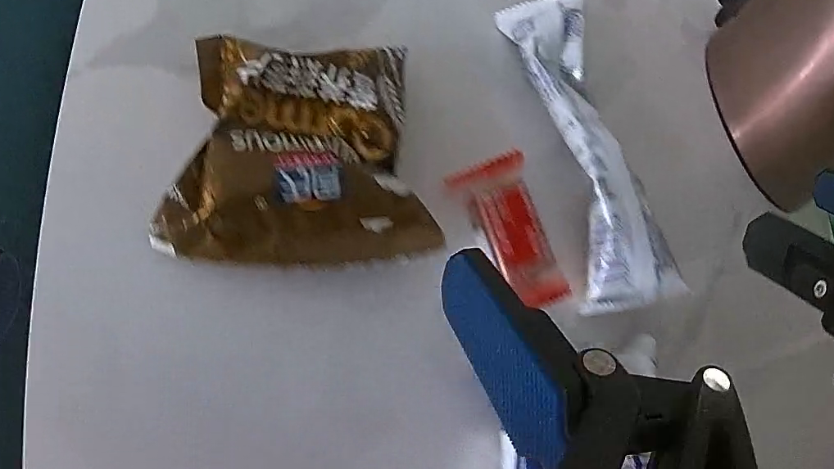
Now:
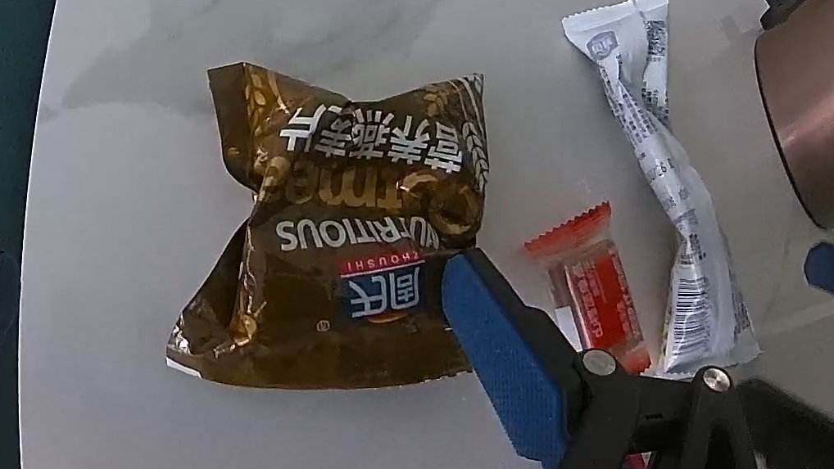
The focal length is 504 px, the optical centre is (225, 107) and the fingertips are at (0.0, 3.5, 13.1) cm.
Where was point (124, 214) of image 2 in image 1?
[127, 141]
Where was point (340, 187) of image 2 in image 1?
[281, 115]
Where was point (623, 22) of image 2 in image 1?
[545, 12]
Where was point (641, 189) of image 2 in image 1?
[555, 142]
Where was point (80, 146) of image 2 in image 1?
[98, 96]
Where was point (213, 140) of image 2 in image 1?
[195, 87]
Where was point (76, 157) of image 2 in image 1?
[95, 104]
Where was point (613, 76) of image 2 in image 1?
[529, 53]
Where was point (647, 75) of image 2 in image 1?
[565, 54]
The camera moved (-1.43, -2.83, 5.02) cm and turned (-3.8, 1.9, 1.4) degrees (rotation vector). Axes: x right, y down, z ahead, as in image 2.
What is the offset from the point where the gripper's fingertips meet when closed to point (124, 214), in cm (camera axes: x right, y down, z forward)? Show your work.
Same point in image 1: (127, 141)
Lens distortion: small
Without the rotation = (127, 141) rotated by (3.8, -1.9, -1.4) degrees = (110, 110)
Parallax in y = 110 - 214 = -104 px
Pixels from centre = 110 - 107 = 3 px
Depth = (focal length * move down - pixels from centre * move ahead) / parallax = (504 * (-2.83) - 3 * 5.02) / (-104) = (-1426.32 - 15.06) / (-104) = -1441.38 / (-104) = 13.9 cm
Right of the camera = (x - centre x) * depth / focal length = (124 - 225) * 13.9 / 504 = -2.8 cm
Down from the camera = (y - centre y) * depth / focal length = (214 - 107) * 13.9 / 504 = 3.0 cm
From the fingertips = (right, down, depth) - fingertips = (-2.8, 3.0, 13.9) - (0.0, 3.5, 13.1) = (-2.8, -0.5, 0.8) cm
If I closed now, would that point be between the fingertips? maybe
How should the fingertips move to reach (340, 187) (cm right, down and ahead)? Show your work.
Same point in image 1: (281, 115)
Lens distortion: small
Without the rotation = (281, 115) rotated by (3.8, -1.9, -1.4) degrees = (264, 80)
Parallax in y = 80 - 187 = -107 px
Pixels from centre = 80 - 107 = -27 px
Depth = (focal length * move down - pixels from centre * move ahead) / parallax = (504 * (-2.83) - (-27) * 5.02) / (-107) = (-1426.32 - (-135.54)) / (-107) = -1290.78 / (-107) = 12.1 cm
Right of the camera = (x - centre x) * depth / focal length = (340 - 225) * 12.1 / 504 = 2.8 cm
Down from the camera = (y - centre y) * depth / focal length = (187 - 107) * 12.1 / 504 = 1.9 cm
From the fingertips = (right, down, depth) - fingertips = (2.8, 1.9, 12.1) - (0.0, 3.5, 13.1) = (2.8, -1.6, -1.0) cm
If I closed now, would that point be between the fingertips? maybe
